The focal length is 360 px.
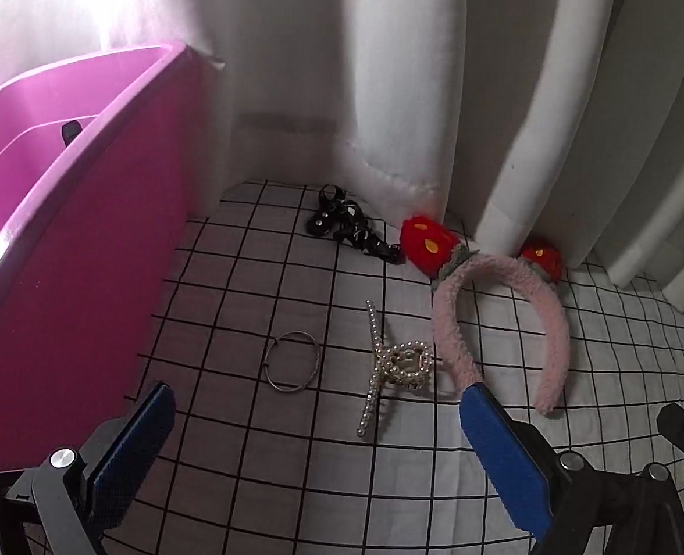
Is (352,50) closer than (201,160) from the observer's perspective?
Yes

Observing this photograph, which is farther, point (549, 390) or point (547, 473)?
point (549, 390)

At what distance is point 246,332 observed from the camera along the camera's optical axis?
28.3 centimetres

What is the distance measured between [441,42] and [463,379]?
0.25m

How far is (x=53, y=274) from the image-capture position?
128 millimetres

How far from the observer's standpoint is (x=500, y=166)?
297 mm

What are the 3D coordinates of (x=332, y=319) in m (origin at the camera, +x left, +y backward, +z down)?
(0.008, -0.301, 0.035)

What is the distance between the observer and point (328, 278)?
0.33 metres

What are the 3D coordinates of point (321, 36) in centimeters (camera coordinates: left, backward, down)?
(1.5, -27.2, -22.1)

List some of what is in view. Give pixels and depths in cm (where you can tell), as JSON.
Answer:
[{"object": "checked cloth", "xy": [319, 506], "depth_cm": 20.9}, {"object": "thin metal bangle", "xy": [292, 361]}]

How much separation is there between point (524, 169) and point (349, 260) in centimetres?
18.5

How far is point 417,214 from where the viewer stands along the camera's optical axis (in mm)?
342

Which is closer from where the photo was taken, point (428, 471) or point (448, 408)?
point (428, 471)

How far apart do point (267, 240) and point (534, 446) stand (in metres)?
0.31

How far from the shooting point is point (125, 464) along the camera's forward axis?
6.7cm

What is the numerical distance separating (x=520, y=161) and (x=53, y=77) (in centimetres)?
44.6

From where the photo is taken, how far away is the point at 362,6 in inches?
8.72

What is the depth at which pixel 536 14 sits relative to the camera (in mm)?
184
